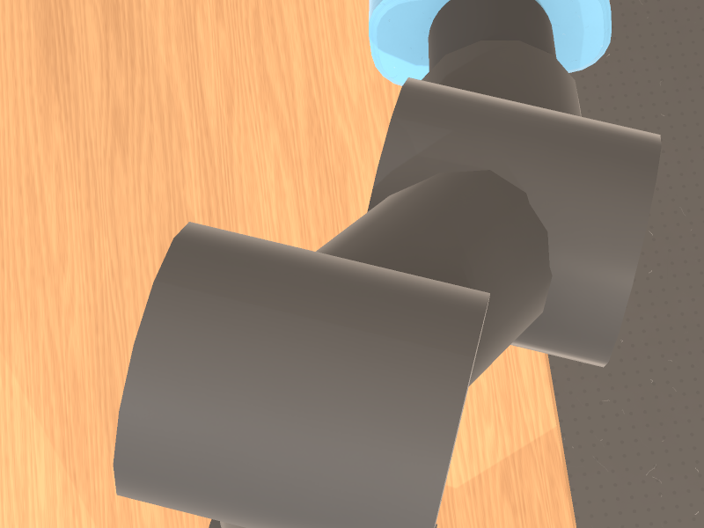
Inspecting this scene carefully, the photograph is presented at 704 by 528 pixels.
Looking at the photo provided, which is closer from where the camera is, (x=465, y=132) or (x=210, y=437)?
(x=210, y=437)

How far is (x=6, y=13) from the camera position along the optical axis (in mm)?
1007

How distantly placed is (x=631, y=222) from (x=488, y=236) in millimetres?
53

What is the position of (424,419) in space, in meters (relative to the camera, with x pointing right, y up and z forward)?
(0.019, -0.041, 0.461)

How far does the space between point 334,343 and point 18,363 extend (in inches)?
19.35

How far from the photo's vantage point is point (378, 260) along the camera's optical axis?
1.686ft

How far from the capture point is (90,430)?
91.3 centimetres

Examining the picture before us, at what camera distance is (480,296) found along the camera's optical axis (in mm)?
494

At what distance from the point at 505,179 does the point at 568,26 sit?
153mm

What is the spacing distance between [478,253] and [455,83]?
113mm

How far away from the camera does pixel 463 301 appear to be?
486mm

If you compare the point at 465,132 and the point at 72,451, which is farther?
the point at 72,451

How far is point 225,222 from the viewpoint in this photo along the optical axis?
959mm

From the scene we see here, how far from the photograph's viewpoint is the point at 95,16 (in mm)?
1007

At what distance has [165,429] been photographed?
0.470 meters

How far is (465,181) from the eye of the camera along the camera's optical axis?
22.20 inches

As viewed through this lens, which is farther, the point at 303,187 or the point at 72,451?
the point at 303,187

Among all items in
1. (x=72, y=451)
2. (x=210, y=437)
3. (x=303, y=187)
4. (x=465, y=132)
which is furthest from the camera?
(x=303, y=187)

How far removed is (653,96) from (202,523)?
1266mm

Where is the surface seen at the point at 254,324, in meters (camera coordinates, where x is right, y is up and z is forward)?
(-0.026, -0.016, 0.470)

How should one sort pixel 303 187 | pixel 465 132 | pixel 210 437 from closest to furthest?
pixel 210 437
pixel 465 132
pixel 303 187

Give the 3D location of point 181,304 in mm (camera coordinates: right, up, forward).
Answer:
(-47, -11, 472)

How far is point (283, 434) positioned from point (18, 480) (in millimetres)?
469
